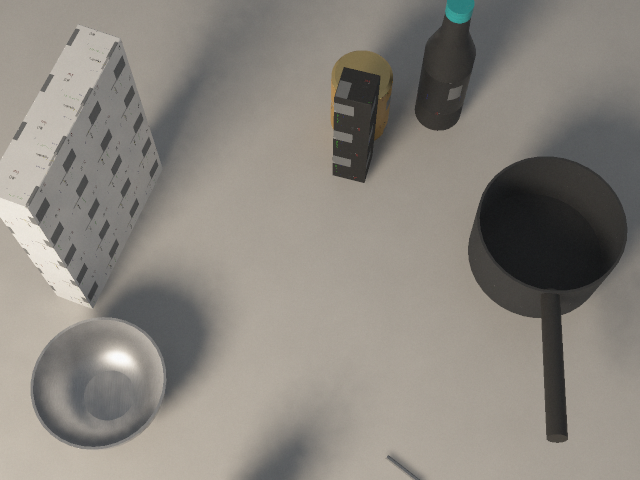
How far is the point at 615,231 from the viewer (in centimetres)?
116.1

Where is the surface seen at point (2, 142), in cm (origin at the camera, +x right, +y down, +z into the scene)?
(-40.7, -12.5, 127.9)

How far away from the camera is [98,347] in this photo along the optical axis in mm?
1152

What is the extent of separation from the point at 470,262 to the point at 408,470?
10.28 inches

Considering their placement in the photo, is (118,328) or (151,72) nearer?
(118,328)

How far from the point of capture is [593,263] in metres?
1.209

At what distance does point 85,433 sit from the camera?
111.7 cm

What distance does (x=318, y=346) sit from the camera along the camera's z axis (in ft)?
3.849

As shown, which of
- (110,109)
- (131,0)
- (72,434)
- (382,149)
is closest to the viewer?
(110,109)

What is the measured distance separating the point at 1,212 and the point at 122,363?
0.878 feet

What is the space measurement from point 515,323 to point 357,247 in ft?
0.690

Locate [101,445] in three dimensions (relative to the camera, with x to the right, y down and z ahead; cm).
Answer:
(-23.9, 22.5, 109.3)

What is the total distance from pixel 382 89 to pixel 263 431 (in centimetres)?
42.2

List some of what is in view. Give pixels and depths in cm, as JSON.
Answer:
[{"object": "bowl", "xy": [98, 383], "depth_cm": 115.2}, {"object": "box", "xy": [80, 167], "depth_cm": 101.0}]

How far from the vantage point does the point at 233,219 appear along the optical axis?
123.7cm

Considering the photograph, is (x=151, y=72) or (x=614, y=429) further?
(x=151, y=72)

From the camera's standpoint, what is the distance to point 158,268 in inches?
47.69

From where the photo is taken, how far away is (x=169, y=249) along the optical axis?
1.221 metres
